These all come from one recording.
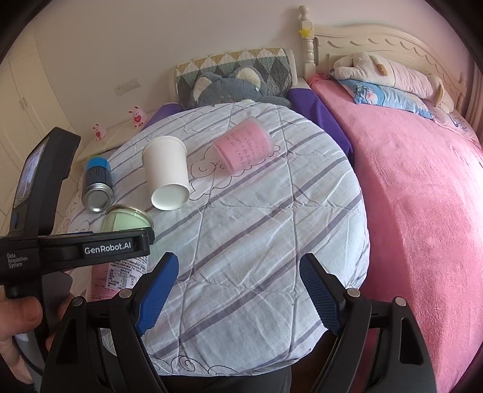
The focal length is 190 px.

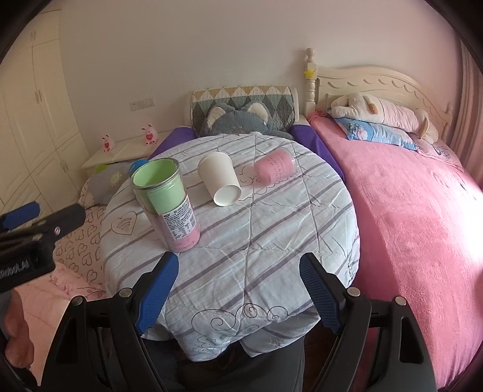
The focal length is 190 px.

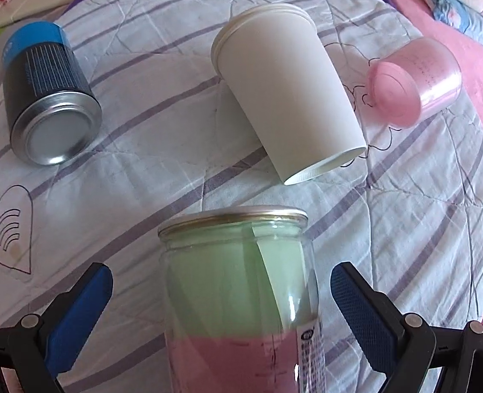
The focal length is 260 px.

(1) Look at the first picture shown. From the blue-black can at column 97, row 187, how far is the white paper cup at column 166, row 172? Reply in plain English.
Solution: Roughly 14.9 cm.
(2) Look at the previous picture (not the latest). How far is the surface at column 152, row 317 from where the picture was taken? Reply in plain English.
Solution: That's 7.2 cm.
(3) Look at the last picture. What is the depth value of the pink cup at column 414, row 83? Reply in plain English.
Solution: Estimated at 13.8 cm.
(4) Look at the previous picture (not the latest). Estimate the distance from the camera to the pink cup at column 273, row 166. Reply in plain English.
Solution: Around 34.4 cm.
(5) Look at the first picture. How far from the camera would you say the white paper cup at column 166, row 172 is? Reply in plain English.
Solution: Roughly 21.9 cm.
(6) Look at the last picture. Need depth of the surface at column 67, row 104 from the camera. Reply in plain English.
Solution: I'd estimate 11.7 cm.
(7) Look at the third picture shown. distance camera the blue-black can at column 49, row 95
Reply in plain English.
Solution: 10.7 cm or so.
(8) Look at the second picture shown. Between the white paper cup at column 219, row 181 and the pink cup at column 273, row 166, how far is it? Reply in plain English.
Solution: Roughly 10.7 cm in a straight line.
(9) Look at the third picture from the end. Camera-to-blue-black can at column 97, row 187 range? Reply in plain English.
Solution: The camera is 24.6 cm from the blue-black can at column 97, row 187.
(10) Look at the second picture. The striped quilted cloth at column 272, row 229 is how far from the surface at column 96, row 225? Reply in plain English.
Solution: About 115.3 cm, straight-line.
